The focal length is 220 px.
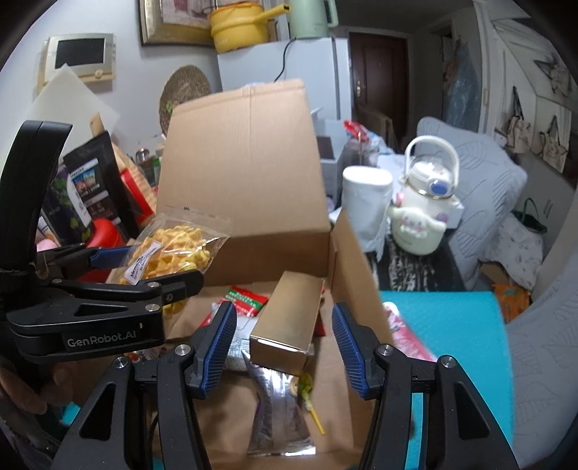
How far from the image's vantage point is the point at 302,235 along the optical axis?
0.835 ft

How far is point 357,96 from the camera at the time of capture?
275.0 centimetres

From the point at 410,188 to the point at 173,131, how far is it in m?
0.38

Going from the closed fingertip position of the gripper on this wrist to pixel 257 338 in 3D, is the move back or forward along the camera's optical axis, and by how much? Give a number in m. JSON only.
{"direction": "forward", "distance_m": 0.021}

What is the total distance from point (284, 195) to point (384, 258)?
20.4 cm

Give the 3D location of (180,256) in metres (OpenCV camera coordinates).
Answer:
(-0.074, 0.007, 0.146)

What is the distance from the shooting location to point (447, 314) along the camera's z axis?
0.739 ft

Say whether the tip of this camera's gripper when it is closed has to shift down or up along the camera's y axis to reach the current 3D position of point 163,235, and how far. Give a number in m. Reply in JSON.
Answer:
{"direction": "up", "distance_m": 0.045}

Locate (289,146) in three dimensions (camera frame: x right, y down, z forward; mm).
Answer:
(7, -128, 265)

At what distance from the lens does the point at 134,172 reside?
28.3 cm

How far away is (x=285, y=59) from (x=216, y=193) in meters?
0.70

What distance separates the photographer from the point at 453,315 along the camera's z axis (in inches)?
8.70

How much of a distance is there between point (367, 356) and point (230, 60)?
3.158 feet

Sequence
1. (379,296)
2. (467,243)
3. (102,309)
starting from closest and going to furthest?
(102,309)
(379,296)
(467,243)

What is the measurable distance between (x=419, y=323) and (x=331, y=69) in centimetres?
81.3

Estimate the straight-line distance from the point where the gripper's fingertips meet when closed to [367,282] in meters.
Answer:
0.07

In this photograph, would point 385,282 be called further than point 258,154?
Yes

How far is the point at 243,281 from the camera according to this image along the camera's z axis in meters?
0.31

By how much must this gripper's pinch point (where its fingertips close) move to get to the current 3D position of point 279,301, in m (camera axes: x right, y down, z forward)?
(-0.006, 0.011, 0.060)

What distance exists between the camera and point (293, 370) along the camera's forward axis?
0.16 m

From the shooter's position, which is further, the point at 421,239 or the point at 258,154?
the point at 421,239

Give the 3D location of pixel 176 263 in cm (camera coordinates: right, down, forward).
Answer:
(-7.5, 1.2, 14.3)

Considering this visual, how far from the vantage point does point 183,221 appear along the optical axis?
170 mm

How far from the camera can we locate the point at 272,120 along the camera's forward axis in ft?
0.90

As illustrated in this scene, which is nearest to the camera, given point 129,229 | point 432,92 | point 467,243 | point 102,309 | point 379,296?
point 102,309

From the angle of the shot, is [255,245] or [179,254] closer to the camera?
[179,254]

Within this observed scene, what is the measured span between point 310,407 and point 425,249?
0.29 m
